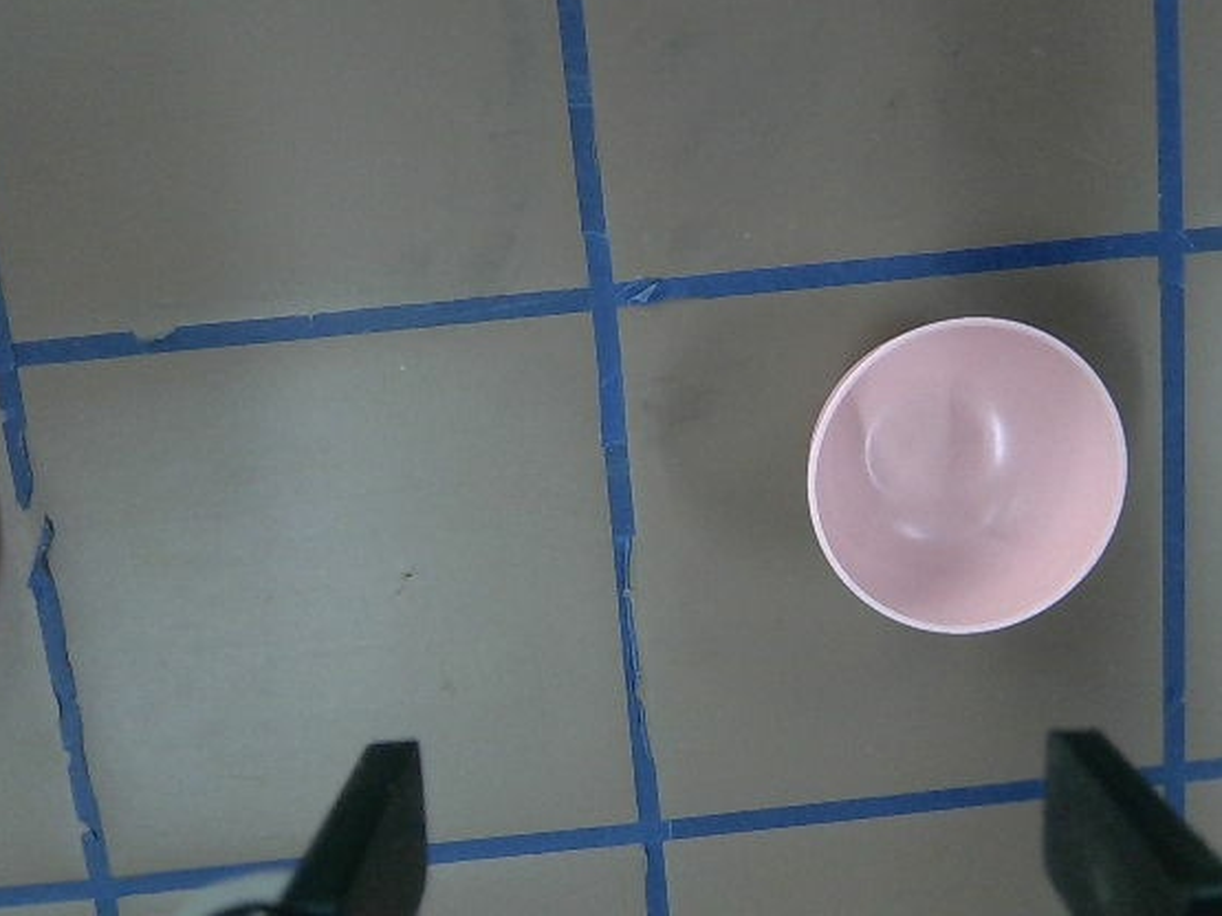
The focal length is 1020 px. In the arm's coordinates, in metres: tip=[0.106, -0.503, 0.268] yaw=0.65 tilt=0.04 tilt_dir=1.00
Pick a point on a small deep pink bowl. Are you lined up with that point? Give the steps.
Small deep pink bowl: at (967, 454)
Spot straight below the gripper: (660, 473)
Gap right in the image ≈ 0.129 m
Gap up in the image ≈ 0.003 m
Image right, in the arm's axes = (cos(yaw), sin(yaw)) = (cos(0.65), sin(0.65)) = (0.796, 0.605)
Image up, in the arm's axes = (-sin(yaw), cos(yaw)) = (-0.605, 0.796)
Move = gap right × image right + gap up × image up = 0.129 × (0.796, 0.605) + 0.003 × (-0.605, 0.796) = (0.101, 0.080) m
Goal = tip + move = (0.106, -0.503) + (0.101, 0.080) = (0.207, -0.423) m
Length of the move = √(0.101² + 0.080²) = 0.129 m
Lined up (within 0.02 m)? 0.129 ≥ 0.02, so no
